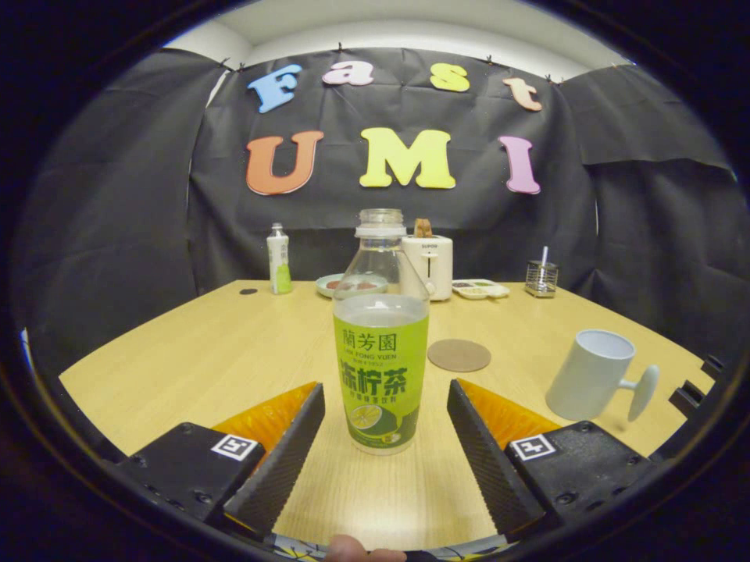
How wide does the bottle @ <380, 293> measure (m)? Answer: around 0.052 metres
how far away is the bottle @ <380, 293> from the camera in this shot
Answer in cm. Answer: around 13.5 centimetres
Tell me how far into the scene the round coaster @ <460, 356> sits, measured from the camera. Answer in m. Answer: around 0.319 metres
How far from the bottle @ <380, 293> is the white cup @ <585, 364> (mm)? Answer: around 204 millimetres
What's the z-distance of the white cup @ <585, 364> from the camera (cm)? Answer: around 16.2 centimetres
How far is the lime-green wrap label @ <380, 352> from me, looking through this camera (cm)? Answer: around 13.2 centimetres
